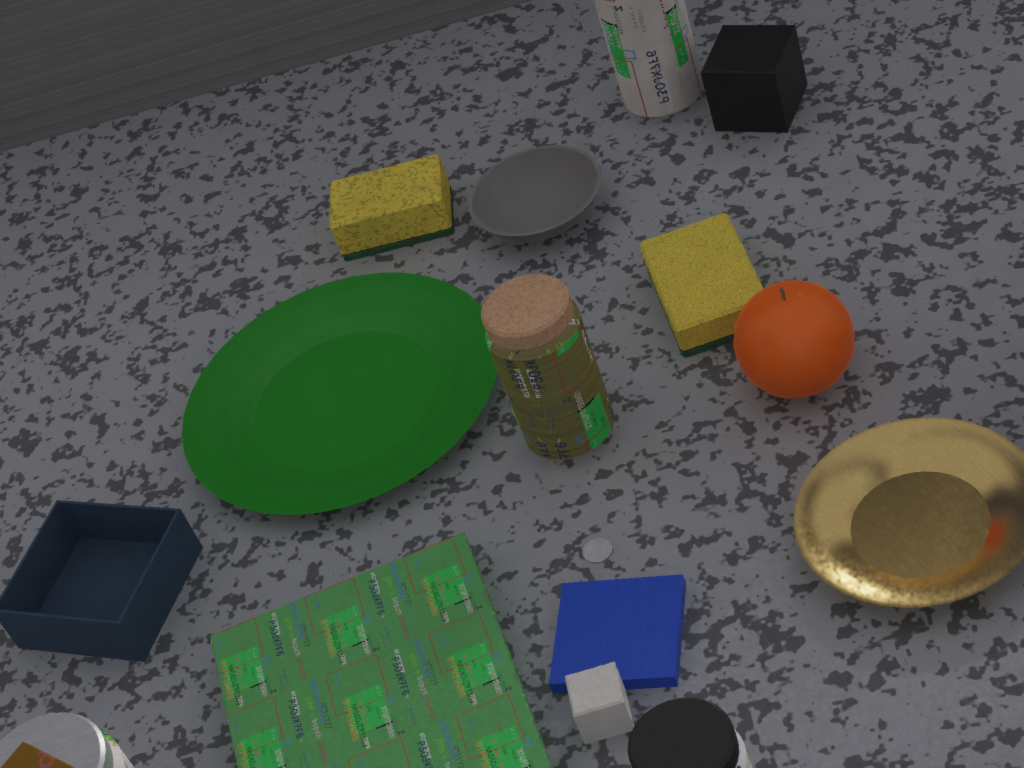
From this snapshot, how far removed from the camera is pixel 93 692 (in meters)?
1.268

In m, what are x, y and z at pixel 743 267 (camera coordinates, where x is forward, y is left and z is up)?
(1.342, -0.159, 0.080)

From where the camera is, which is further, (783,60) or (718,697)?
(783,60)

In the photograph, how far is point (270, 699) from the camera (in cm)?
119.2

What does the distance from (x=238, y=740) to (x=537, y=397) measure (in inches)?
11.21

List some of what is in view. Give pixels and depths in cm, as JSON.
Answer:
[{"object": "sponge", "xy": [701, 281], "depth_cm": 134.4}, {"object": "tile", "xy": [621, 630], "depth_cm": 117.3}]

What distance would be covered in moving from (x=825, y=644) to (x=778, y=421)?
18.5 centimetres

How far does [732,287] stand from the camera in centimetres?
133.1

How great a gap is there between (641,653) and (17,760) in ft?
1.226

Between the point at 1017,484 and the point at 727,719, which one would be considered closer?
the point at 727,719

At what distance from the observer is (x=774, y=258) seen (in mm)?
1383

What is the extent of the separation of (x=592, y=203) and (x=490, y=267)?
0.090 m

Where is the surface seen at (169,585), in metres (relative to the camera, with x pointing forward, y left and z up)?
(1.298, 0.228, -0.134)

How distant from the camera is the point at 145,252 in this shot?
159.5 centimetres

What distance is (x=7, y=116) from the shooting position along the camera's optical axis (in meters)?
1.739

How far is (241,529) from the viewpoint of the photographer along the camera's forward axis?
4.386 ft

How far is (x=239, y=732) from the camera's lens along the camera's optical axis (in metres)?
1.180

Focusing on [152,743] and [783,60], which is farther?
[783,60]
